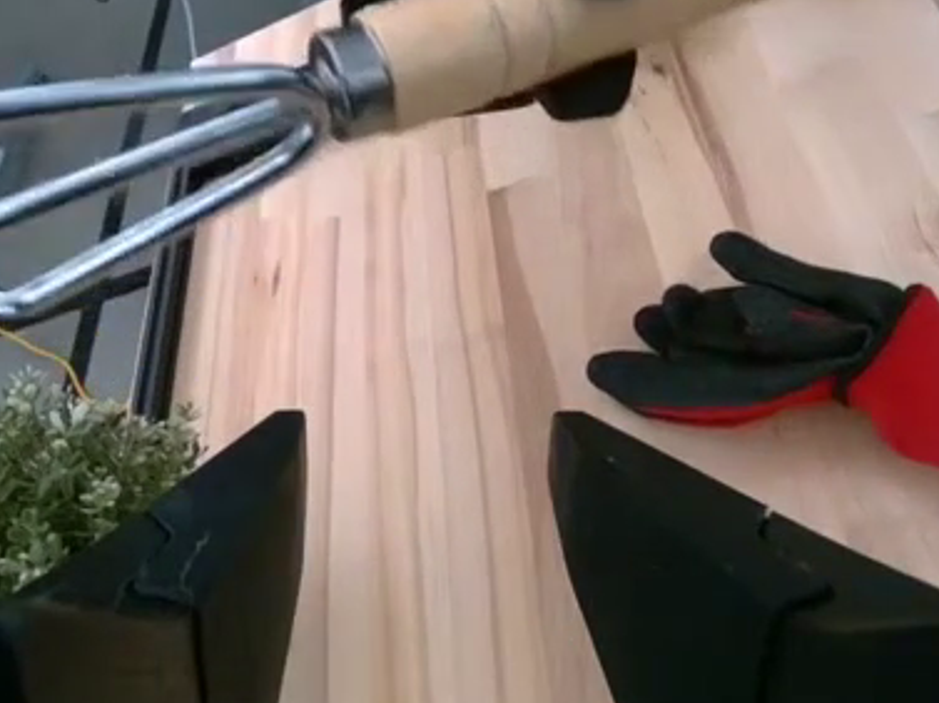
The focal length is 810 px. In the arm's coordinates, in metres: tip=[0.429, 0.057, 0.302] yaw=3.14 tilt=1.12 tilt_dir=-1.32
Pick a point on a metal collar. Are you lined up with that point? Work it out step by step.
Metal collar: pixel (352, 71)
Spot straight below the gripper: below the picture
Gap right in the picture ≈ 0.007 m
Gap up in the picture ≈ 0.038 m
Picture right, in the arm's axes = (cos(yaw), sin(yaw)) = (cos(3.14), sin(3.14)) = (-1.000, 0.002)
Picture up, in the arm's axes = (-sin(yaw), cos(yaw)) = (-0.002, -1.000)
Move = gap right * picture right + gap up * picture up = 0.007 * (-1.000, 0.002) + 0.038 * (-0.002, -1.000) = (-0.007, -0.038) m
New position = tip + move = (0.429, 0.057) + (-0.007, -0.038) = (0.422, 0.019) m
Length of the move = sqrt((-0.007)^2 + (-0.038)^2) = 0.039 m
Lined up (within 0.02 m)? 0.039 >= 0.02, so no
